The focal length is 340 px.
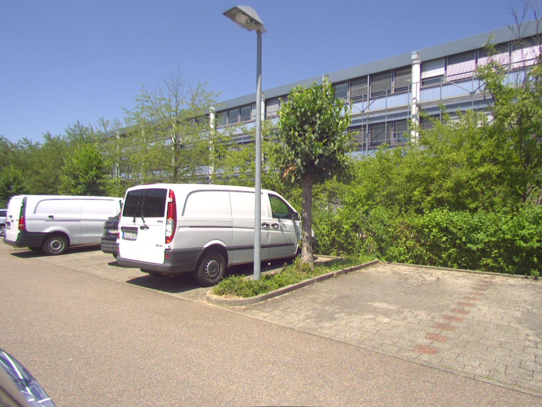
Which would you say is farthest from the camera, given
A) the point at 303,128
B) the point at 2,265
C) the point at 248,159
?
the point at 248,159

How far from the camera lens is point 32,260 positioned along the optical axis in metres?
10.2

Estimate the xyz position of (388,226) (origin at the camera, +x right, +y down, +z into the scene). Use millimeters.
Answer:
(3191, 598, 9024)

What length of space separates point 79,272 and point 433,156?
9.19 meters

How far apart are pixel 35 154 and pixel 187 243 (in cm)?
3370

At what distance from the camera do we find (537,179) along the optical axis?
23.7 feet

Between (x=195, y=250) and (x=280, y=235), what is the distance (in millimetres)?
2436

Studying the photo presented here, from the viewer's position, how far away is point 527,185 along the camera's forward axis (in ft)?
26.0

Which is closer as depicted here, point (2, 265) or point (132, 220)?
point (132, 220)

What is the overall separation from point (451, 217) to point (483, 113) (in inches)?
109

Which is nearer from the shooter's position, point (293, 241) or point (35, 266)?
point (293, 241)

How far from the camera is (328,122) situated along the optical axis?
654 centimetres

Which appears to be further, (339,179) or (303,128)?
(339,179)

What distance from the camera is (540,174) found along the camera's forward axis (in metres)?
8.65

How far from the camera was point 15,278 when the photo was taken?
7443 mm

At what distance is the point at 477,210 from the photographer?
8716 mm

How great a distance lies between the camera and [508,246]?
696 cm

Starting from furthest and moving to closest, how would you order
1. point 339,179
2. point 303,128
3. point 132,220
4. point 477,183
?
1. point 477,183
2. point 339,179
3. point 303,128
4. point 132,220

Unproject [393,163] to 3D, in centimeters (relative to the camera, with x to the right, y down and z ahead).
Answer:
(373, -118, 1013)

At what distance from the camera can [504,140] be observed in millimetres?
8579

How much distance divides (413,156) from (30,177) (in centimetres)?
3310

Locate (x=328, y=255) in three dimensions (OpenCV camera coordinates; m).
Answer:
(1.69, 1.51, 9.94)

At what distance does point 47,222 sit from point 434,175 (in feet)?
37.2
